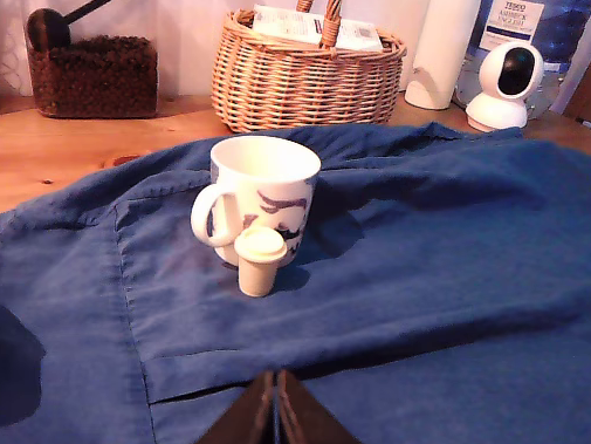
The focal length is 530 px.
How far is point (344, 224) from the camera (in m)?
0.467
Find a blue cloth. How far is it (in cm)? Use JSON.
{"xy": [445, 308], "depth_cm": 38.5}
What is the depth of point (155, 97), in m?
0.649
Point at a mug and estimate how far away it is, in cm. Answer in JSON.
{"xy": [253, 184], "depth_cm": 36.5}
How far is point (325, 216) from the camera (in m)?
0.466
